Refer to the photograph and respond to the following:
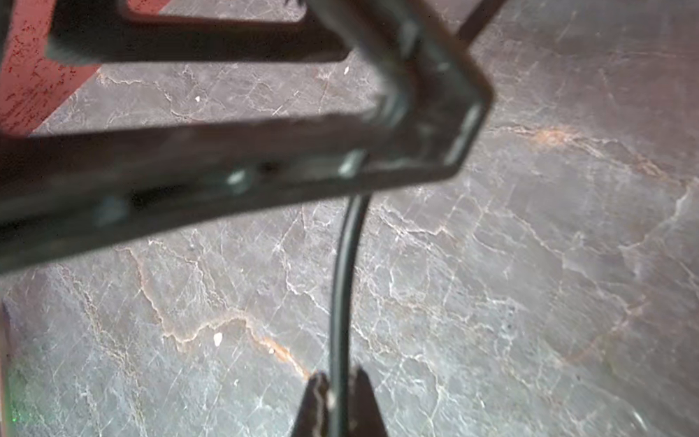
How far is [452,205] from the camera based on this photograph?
0.846 ft

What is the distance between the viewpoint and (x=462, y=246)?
24.8 centimetres

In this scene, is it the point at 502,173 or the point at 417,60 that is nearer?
the point at 417,60

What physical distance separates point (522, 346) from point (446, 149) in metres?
0.18

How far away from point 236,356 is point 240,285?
38 millimetres

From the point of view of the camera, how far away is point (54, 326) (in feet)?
1.14

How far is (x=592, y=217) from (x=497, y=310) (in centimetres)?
6.0

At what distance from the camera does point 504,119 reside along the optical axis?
26.3 centimetres

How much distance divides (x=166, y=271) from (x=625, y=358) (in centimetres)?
26.4

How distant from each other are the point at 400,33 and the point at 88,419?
0.33 metres

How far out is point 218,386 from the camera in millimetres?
277

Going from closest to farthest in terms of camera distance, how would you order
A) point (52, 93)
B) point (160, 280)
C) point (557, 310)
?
point (557, 310)
point (160, 280)
point (52, 93)

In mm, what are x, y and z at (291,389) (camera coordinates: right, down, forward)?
(-31, 79, 259)

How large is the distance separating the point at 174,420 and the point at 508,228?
20.6 centimetres

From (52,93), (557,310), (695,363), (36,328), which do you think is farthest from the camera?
(52,93)

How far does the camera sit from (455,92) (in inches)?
2.40

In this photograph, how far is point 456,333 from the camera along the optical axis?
0.772 feet

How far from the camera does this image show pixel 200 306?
0.990 ft

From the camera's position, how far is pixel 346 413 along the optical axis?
87mm

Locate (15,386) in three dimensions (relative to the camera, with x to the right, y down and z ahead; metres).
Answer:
(-0.233, 0.106, 0.342)

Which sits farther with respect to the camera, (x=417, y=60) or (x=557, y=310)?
(x=557, y=310)

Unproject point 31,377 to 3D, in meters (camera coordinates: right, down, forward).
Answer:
(-0.220, 0.100, 0.339)

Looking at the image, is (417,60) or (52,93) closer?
(417,60)
